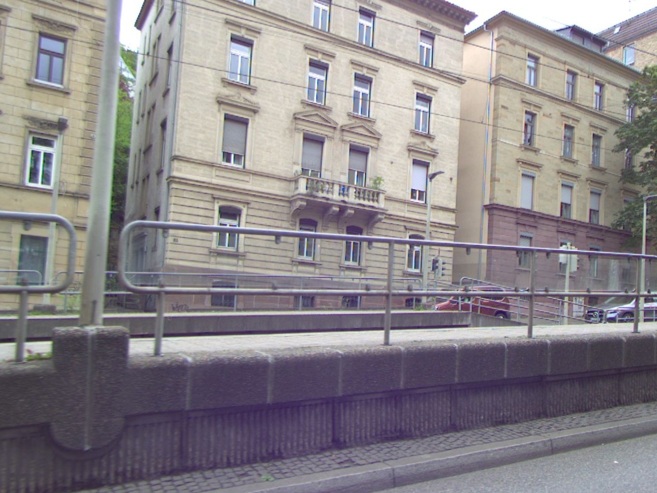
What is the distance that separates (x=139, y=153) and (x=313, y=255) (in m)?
11.0

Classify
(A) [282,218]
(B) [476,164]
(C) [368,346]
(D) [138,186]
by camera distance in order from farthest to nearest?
1. (B) [476,164]
2. (D) [138,186]
3. (A) [282,218]
4. (C) [368,346]

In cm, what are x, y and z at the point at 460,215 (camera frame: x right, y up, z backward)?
(777, 172, -3284)

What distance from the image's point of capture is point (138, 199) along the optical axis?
28876mm

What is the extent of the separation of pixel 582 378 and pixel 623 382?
68 centimetres

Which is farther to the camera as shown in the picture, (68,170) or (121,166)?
(121,166)

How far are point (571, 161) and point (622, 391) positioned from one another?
31.0 metres

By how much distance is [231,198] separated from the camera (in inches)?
933

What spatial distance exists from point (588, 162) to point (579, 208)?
293cm

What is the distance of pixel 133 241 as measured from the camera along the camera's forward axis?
94.1 feet

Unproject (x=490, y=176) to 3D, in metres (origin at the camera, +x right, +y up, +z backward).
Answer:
(9.00, 3.69, -31.04)

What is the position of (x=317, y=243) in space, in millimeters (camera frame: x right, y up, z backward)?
(-487, 129, -25476)

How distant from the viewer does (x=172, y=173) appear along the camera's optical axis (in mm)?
22470

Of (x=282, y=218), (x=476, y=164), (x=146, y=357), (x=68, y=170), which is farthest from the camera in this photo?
(x=476, y=164)

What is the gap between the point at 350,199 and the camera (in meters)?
25.4

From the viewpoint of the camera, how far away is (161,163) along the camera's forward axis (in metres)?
24.4

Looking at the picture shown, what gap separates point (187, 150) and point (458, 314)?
13.2 metres

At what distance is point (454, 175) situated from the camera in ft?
110

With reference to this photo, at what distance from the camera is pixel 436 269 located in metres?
26.3

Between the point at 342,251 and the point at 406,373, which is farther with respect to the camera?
the point at 342,251

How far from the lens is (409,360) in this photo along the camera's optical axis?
4703 mm

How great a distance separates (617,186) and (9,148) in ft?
111

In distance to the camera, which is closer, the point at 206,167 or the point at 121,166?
the point at 206,167
